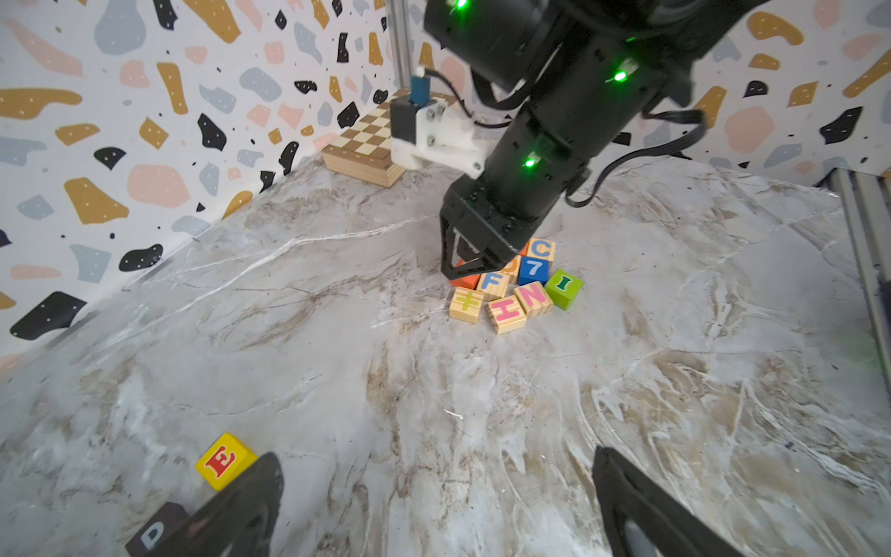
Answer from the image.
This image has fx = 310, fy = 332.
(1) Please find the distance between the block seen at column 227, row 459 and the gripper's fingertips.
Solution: About 22.6 cm
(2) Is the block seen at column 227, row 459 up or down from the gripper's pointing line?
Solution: Down
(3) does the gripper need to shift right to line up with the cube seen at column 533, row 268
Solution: Yes
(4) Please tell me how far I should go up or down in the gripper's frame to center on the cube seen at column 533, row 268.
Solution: Down 4.7 cm
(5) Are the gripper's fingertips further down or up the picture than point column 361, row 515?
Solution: Up
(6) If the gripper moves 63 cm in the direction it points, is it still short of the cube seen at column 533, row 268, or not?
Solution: No
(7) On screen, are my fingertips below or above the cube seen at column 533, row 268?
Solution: Below
